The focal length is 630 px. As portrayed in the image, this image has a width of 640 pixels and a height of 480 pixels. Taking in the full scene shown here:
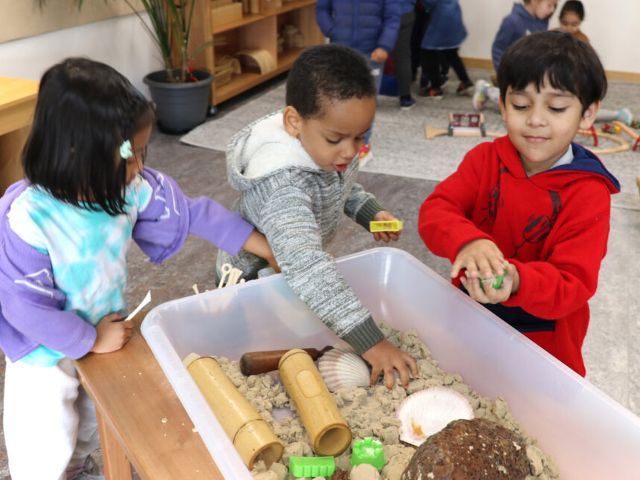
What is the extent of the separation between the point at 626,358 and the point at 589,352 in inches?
3.6

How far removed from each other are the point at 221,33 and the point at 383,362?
3.39 m

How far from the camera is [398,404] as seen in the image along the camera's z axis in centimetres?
87

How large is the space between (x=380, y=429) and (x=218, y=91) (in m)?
2.92

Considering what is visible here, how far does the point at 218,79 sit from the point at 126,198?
276cm

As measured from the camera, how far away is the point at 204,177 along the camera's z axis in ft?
8.71

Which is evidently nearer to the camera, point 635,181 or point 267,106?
point 635,181

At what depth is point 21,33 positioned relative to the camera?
2.49 metres

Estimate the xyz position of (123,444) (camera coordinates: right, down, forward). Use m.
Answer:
(-0.22, 0.23, 0.71)

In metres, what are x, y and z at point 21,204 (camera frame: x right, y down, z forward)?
(-0.37, -0.04, 0.77)

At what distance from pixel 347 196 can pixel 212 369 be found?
0.48 m

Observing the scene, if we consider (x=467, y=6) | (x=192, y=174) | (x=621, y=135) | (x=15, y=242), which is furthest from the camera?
(x=467, y=6)

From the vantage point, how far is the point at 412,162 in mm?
2910

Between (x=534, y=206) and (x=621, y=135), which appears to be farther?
(x=621, y=135)

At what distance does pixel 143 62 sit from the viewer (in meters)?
3.29

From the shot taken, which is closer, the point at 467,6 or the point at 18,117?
the point at 18,117

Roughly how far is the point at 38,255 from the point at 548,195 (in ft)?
2.29

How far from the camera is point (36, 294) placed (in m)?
0.79

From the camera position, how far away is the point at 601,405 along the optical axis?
0.74 meters

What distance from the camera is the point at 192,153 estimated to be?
115 inches

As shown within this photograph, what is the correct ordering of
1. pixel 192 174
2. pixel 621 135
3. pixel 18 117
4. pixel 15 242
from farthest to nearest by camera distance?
pixel 621 135 → pixel 192 174 → pixel 18 117 → pixel 15 242

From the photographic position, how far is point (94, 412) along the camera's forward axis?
3.41ft

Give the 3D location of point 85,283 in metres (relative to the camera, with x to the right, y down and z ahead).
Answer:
(-0.32, 0.06, 0.85)
